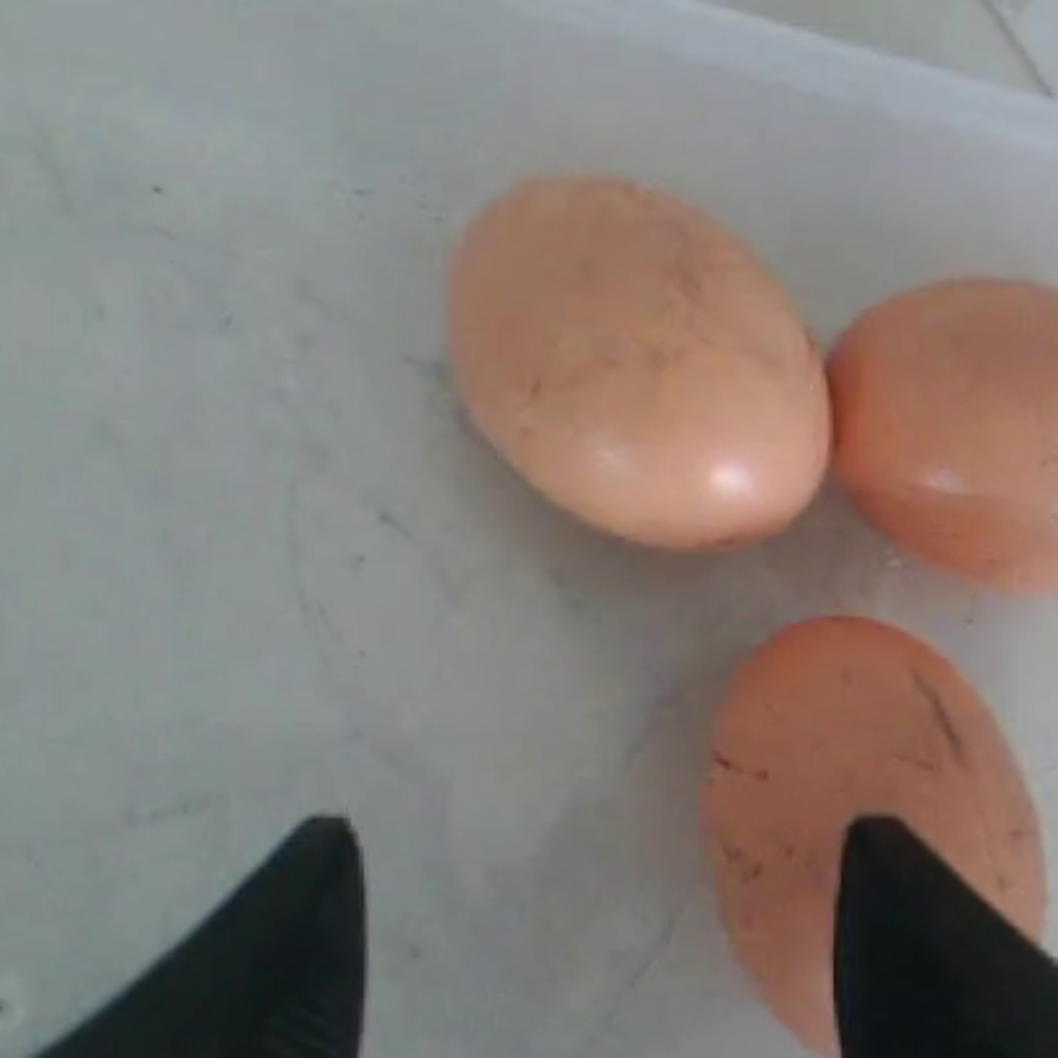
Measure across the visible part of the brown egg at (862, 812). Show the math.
True size ≈ 4.2 cm
Endpoints: (718, 899), (999, 730)
Apparent size = √((999 - 718)² + (899 - 730)²) = 328 px
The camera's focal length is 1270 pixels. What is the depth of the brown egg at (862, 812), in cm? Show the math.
Depth = focal length · true size / apparent size = 1270 · 4.2 / 328 = 16.3 cm
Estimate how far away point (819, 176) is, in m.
0.218
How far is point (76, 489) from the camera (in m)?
0.184
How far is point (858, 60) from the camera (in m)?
0.224
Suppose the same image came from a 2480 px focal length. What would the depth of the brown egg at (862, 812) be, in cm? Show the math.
Depth = focal length · true size / apparent size = 2480 · 4.2 / 328 = 31.8 cm
